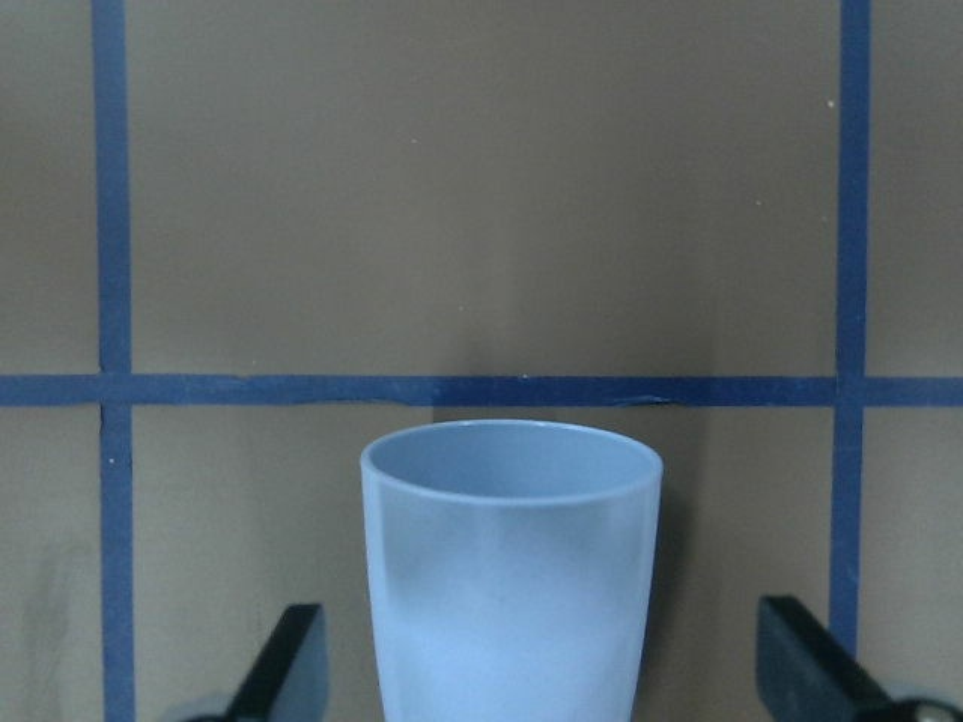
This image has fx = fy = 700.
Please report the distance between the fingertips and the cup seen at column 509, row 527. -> Roughly 24 millimetres.
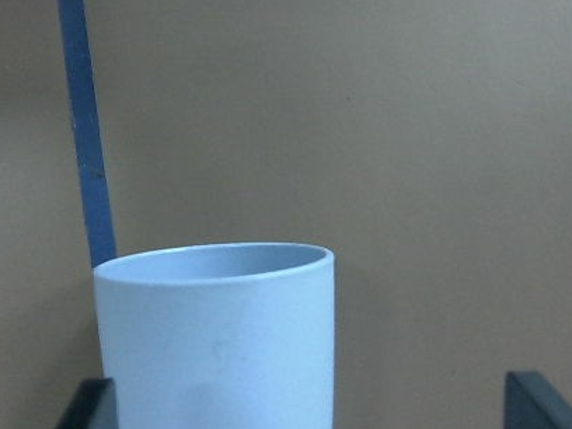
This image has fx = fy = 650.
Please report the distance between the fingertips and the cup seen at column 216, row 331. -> Roughly 31 millimetres.
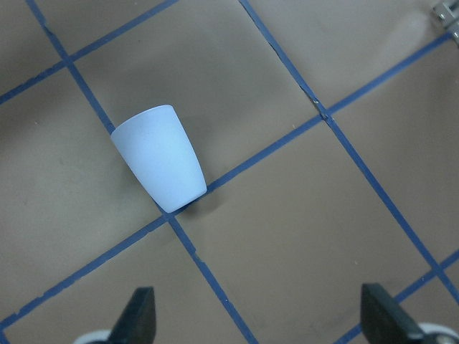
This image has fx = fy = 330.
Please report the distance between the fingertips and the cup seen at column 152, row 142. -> Roughly 228 millimetres.
